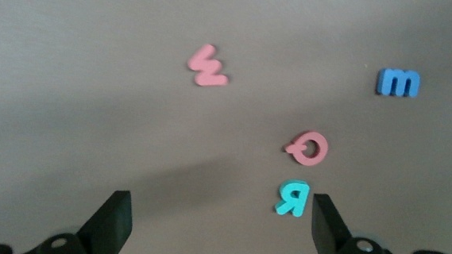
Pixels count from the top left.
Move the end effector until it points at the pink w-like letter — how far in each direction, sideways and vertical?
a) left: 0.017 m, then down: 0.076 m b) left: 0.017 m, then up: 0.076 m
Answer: b
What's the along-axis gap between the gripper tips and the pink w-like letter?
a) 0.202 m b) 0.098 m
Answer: b
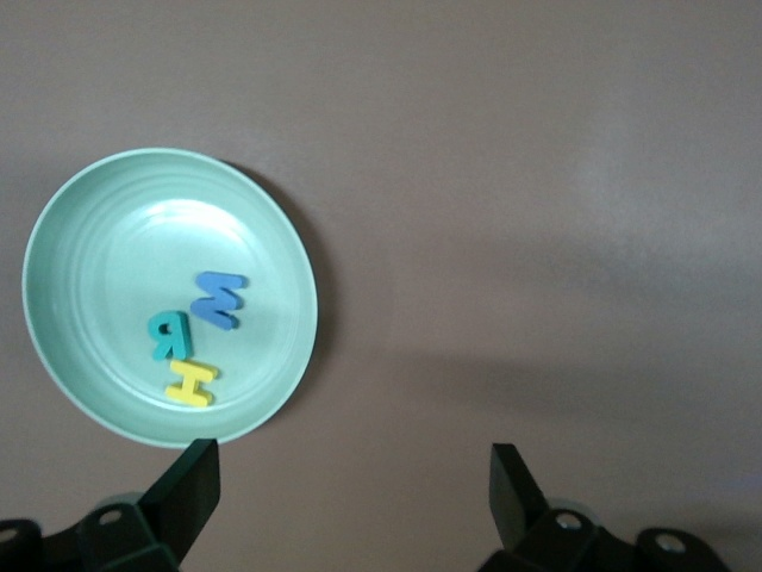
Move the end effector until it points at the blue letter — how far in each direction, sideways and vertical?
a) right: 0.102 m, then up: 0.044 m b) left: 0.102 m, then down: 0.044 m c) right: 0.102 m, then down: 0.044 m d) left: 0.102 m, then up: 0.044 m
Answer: d
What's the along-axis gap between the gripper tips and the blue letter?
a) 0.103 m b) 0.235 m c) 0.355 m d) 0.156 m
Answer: d
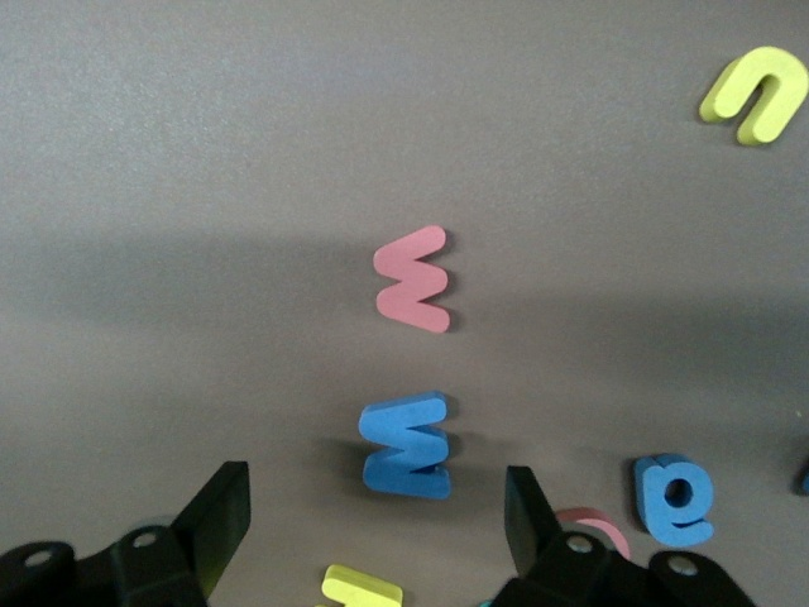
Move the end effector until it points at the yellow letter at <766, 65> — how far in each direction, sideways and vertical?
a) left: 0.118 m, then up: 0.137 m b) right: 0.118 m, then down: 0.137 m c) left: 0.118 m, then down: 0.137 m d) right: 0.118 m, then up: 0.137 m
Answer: d
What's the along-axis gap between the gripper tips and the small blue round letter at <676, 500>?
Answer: 0.011 m
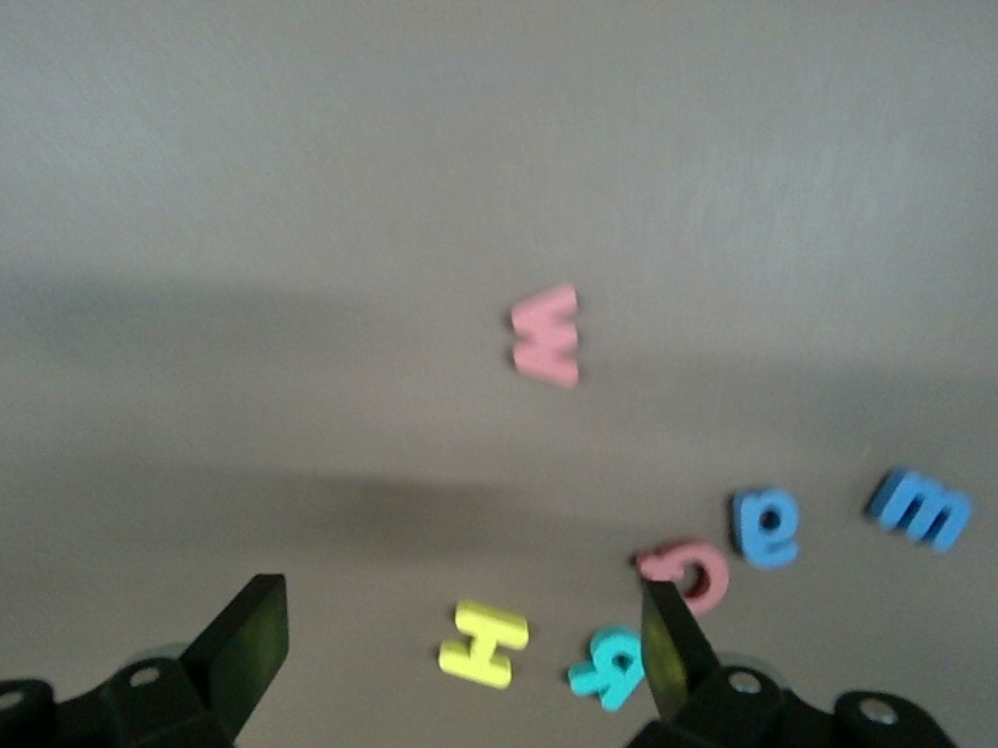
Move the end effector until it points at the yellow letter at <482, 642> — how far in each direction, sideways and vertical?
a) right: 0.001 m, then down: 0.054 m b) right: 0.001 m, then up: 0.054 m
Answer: a
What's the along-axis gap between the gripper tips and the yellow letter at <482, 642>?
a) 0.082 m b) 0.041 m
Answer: a
